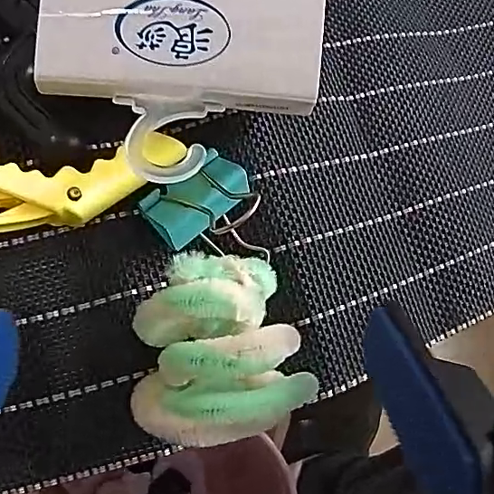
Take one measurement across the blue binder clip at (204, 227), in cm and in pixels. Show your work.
True span: about 2.5 cm
Opposite edges: (175, 250), (254, 192)
Span in pixels = sqrt((254 - 175)^2 + (250 - 192)^2) = 98 px
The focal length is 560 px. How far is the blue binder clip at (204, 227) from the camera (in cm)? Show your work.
Distance from the camera = focal length * true span / span in pixels = 560 * 2.5 / 98 = 14.3 cm
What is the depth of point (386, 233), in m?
0.157
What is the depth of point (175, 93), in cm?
12.2
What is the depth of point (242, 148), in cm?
15.2
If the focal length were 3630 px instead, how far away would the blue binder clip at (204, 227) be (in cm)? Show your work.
Distance from the camera = focal length * true span / span in pixels = 3630 * 2.5 / 98 = 92.6 cm
